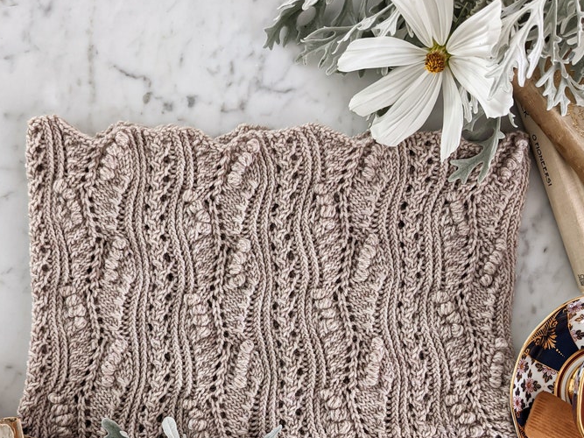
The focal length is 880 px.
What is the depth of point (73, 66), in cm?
57.0
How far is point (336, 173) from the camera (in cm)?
55.6
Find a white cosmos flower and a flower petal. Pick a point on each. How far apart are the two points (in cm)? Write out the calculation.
White cosmos flower: pixel (428, 61), depth ≈ 50.9 cm
Flower petal: pixel (451, 116), depth ≈ 50.3 cm
Offset in the image plane ≈ 3.6 cm
Depth offset = 50.9 - 50.3 = 0.6 cm
Total distance = √(offset in the image plane² + depth offset²) = √(3.6² + 0.6²) = 3.6 cm
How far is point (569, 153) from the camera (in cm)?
55.0
